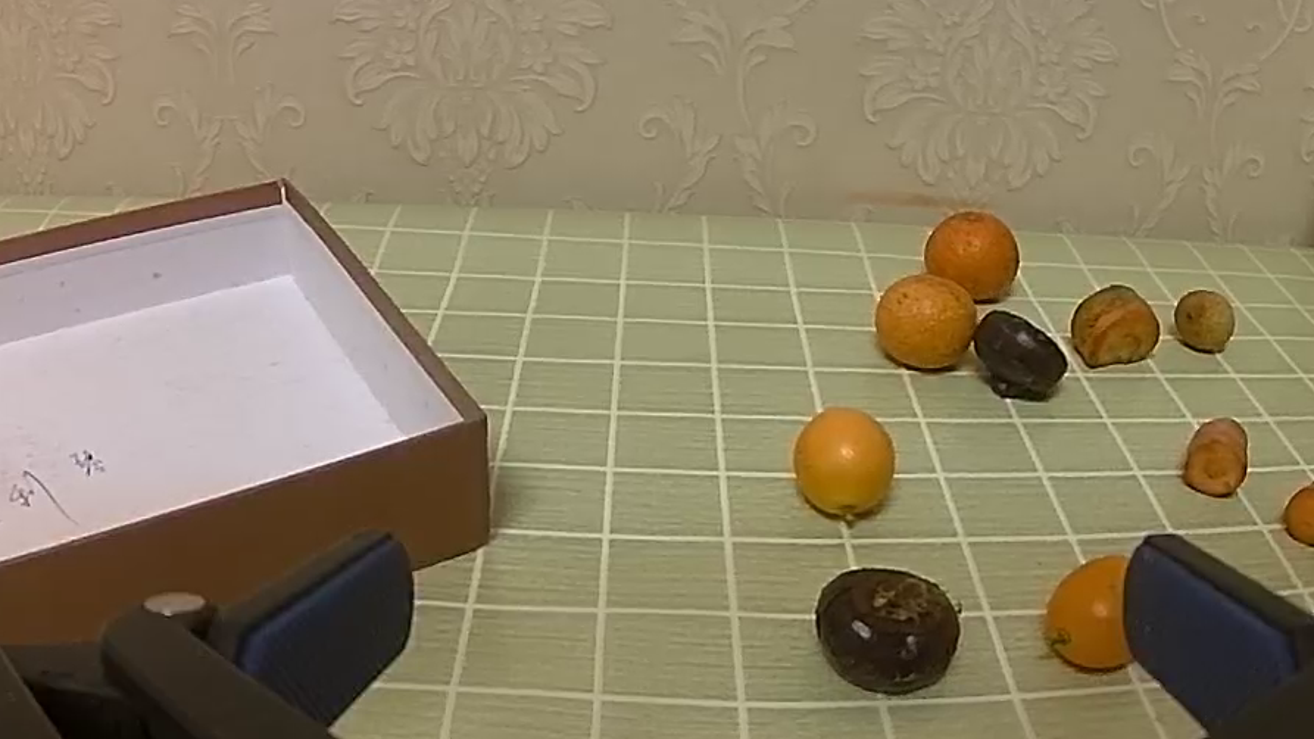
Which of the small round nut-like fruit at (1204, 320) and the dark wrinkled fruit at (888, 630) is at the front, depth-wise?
dark wrinkled fruit
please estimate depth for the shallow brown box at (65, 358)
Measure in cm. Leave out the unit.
37.3
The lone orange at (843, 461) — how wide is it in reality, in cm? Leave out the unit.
3.3
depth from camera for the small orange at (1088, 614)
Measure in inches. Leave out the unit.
11.3
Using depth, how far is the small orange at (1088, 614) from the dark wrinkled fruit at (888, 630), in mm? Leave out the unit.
58
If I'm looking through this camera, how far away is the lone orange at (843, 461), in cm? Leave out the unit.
33.8
